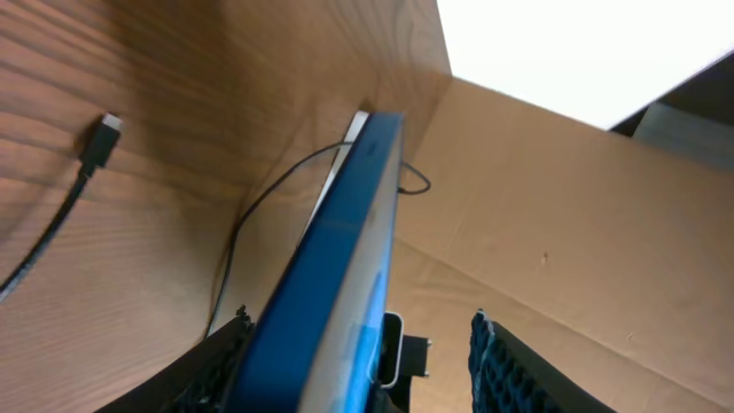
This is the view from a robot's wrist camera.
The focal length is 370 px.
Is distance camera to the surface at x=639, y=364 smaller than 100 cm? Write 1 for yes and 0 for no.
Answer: 1
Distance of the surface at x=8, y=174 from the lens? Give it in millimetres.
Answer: 169 mm
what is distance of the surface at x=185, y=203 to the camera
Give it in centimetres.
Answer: 27.9 cm
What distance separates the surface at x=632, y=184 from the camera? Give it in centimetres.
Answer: 75.1 cm
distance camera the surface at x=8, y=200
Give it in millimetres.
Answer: 173 mm
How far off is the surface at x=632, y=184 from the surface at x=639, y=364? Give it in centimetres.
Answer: 36.3 cm
